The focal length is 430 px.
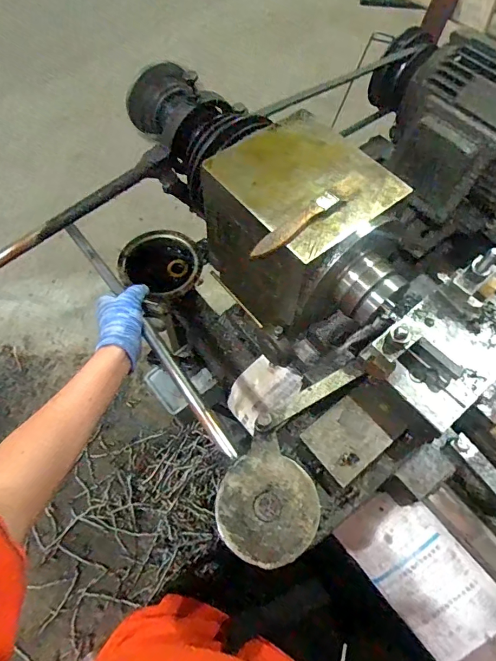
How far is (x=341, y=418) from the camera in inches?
18.82

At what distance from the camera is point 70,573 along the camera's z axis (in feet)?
3.806

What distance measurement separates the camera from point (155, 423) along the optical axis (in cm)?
136.7

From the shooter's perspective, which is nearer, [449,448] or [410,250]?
[449,448]

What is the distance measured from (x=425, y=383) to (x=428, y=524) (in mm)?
207

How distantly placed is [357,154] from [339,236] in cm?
12.2

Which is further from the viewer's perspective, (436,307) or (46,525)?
(46,525)

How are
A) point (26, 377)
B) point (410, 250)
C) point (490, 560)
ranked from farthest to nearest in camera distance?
point (26, 377)
point (410, 250)
point (490, 560)

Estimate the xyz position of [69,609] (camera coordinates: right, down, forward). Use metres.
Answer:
(-0.458, 0.716, 1.125)

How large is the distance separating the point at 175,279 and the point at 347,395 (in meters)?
0.374

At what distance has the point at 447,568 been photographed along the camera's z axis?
0.524 metres

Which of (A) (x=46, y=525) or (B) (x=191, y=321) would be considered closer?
(B) (x=191, y=321)

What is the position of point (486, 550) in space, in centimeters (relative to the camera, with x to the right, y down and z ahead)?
(24.8, 22.8, 45.4)

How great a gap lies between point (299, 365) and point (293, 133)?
0.925ft

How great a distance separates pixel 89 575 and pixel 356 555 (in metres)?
0.898

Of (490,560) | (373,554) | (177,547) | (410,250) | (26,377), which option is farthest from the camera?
(26,377)

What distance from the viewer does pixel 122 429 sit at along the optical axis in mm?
1355

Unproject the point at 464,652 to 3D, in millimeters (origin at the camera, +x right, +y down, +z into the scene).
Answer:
(247, 366, 502)

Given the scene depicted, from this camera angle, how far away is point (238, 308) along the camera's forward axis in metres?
0.696

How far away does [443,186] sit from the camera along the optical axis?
0.587m

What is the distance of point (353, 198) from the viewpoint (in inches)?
17.16

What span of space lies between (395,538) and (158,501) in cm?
82.5

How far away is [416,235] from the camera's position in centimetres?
68.3
